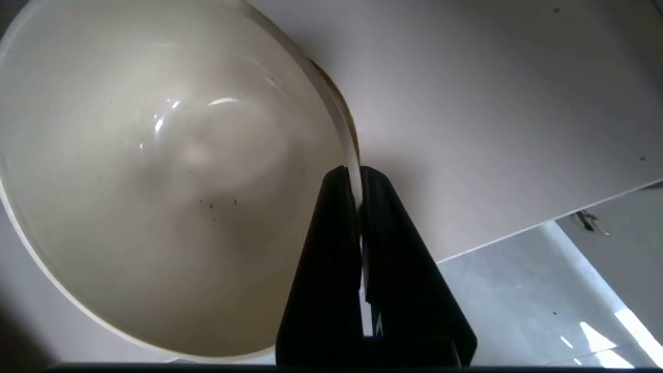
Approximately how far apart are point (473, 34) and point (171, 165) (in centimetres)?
18.3

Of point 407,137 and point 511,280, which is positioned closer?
point 407,137

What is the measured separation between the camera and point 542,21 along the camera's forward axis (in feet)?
0.570

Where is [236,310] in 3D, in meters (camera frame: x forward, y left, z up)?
(0.166, 0.047, -0.062)

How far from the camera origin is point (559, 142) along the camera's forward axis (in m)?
0.167

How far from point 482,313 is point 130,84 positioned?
0.548m

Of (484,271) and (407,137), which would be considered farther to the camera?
(484,271)

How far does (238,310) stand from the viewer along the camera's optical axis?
0.544 feet

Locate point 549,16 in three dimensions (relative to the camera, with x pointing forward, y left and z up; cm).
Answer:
(17.3, -11.1, 8.6)

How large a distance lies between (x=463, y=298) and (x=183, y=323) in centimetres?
48.1

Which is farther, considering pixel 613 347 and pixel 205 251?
pixel 613 347

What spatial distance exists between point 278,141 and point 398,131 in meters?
0.070

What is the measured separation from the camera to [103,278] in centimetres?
17.1

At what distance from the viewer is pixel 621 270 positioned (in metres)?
0.302

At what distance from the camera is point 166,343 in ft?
0.517

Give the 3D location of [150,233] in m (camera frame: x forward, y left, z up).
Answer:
(0.186, 0.100, -0.027)

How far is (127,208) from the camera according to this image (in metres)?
0.185

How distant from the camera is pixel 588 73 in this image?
164 millimetres

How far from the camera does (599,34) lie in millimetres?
163

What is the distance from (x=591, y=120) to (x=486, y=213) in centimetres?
6.5

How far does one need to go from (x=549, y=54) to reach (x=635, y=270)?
21.7 centimetres
